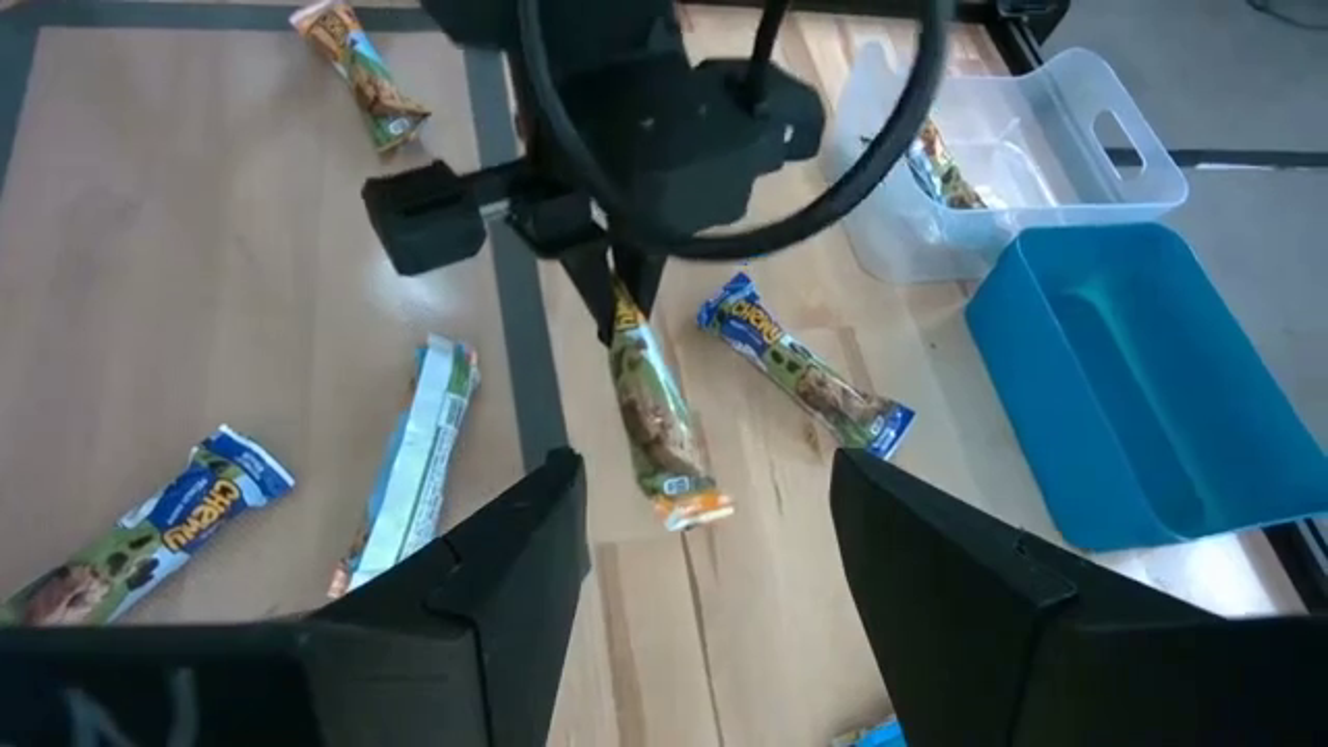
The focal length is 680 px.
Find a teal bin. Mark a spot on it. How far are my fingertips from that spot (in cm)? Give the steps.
Where the fingertips would meet: pixel (726, 486), depth ≈ 10.9 cm
Teal bin: pixel (1173, 453), depth ≈ 41.9 cm
Forward = object depth - fingertip depth = 41.9 - 10.9 = 31.0 cm
Right of the fingertips ≈ 31.1 cm
Down from the fingertips ≈ 3.3 cm
Straight-line distance = sqrt(forward^2 + right^2 + down^2) = sqrt(31.0^2 + 31.1^2 + 3.3^2) = 44.0 cm
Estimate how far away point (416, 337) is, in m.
0.36
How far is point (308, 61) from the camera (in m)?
0.43
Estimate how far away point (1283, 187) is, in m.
2.04
